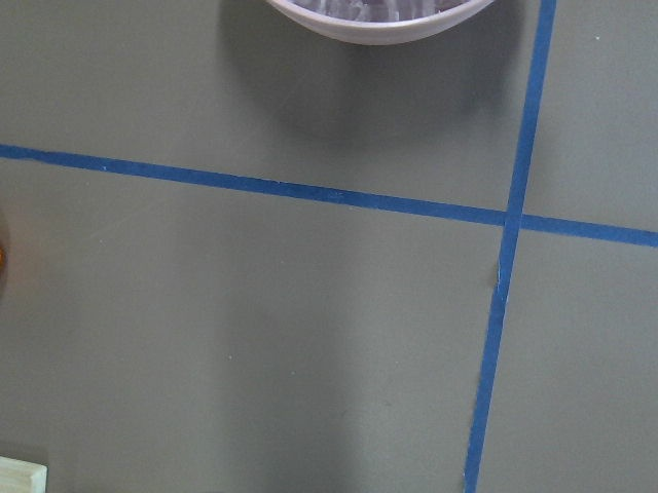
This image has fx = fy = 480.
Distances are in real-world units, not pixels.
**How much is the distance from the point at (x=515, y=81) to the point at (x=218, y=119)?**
Approximately 20.2cm

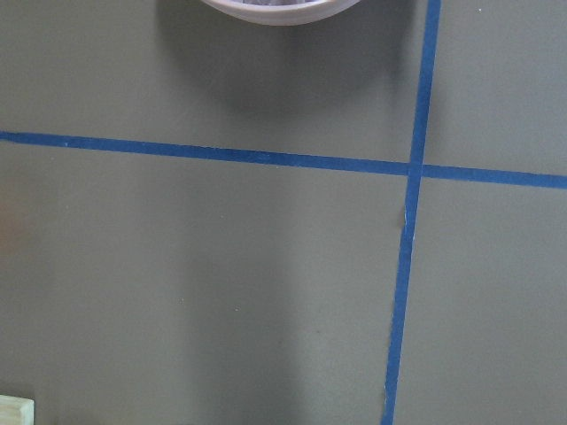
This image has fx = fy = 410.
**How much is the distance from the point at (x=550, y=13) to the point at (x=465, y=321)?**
Approximately 24.4cm

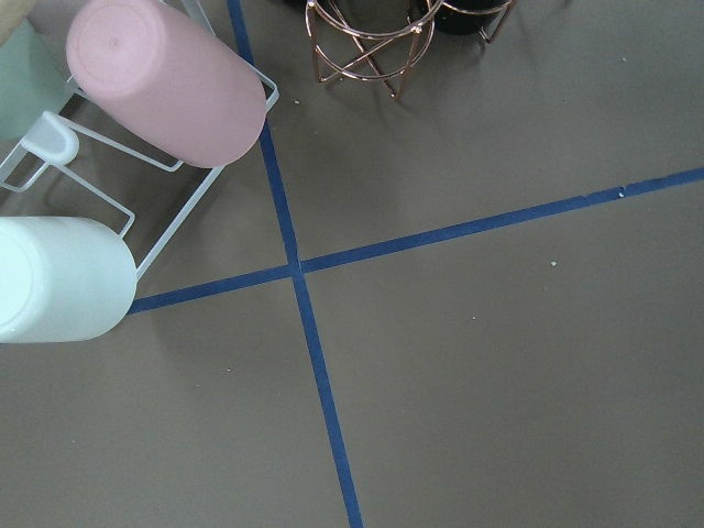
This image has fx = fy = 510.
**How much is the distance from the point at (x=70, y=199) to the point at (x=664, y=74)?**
Approximately 47.3cm

